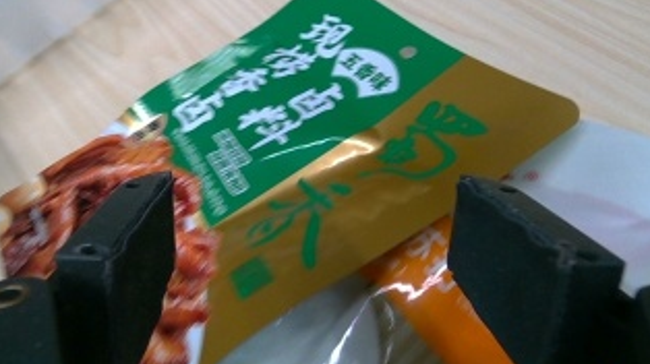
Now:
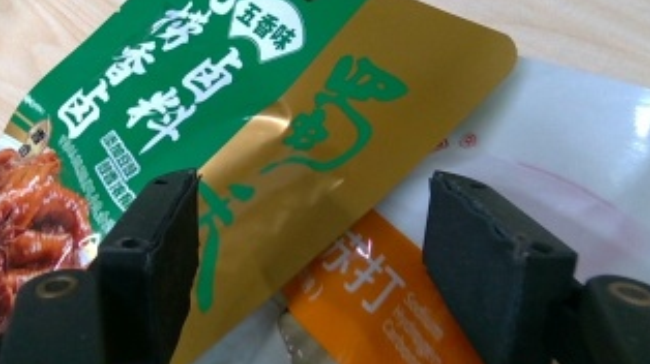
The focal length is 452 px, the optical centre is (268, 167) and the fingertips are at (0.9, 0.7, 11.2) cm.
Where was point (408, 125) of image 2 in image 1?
[487, 154]
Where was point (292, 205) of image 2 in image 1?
[388, 201]
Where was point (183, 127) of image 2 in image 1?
[289, 135]
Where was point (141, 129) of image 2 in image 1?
[251, 132]
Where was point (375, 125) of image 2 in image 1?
[459, 152]
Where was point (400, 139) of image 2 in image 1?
[479, 164]
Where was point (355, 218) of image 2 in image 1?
[434, 218]
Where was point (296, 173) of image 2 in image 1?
[389, 180]
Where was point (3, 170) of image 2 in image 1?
[114, 149]
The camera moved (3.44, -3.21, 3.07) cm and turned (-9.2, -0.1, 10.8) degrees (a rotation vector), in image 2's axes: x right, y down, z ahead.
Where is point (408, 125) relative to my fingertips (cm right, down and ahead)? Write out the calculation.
Same point in image 1: (487, 154)
Lens distortion: small
Without the rotation = (487, 154) rotated by (9.2, 0.1, -10.8) degrees = (480, 38)
Parallax in y = 38 - 125 = -87 px
Pixels from centre = 38 - 167 = -129 px
Depth = (focal length × move down - pixels from centre × move ahead) / parallax = (452 × (-3.21) - (-129) × 3.07) / (-87) = (-1450.92 - (-396.03)) / (-87) = -1054.89 / (-87) = 12.1 cm
Right of the camera = (x - centre x) × depth / focal length = (408 - 268) × 12.1 / 452 = 3.7 cm
Down from the camera = (y - centre y) × depth / focal length = (125 - 167) × 12.1 / 452 = -1.1 cm
Offset = (right, down, depth) - fingertips = (3.7, -1.1, 12.1) - (0.9, 0.7, 11.2) = (2.8, -1.8, 0.9) cm
Between the fingers? maybe
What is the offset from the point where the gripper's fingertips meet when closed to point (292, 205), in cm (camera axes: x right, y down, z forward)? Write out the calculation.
Same point in image 1: (388, 201)
Lens distortion: small
Without the rotation = (388, 201) rotated by (9.2, 0.1, -10.8) degrees = (387, 105)
Parallax in y = 105 - 205 = -100 px
Pixels from centre = 105 - 167 = -62 px
Depth = (focal length × move down - pixels from centre × move ahead) / parallax = (452 × (-3.21) - (-62) × 3.07) / (-100) = (-1450.92 - (-190.34)) / (-100) = -1260.58 / (-100) = 12.6 cm
Right of the camera = (x - centre x) × depth / focal length = (292 - 268) × 12.6 / 452 = 0.7 cm
Down from the camera = (y - centre y) × depth / focal length = (205 - 167) × 12.6 / 452 = 1.1 cm
Offset = (right, down, depth) - fingertips = (0.7, 1.1, 12.6) - (0.9, 0.7, 11.2) = (-0.2, 0.4, 1.4) cm
Between the fingers? maybe
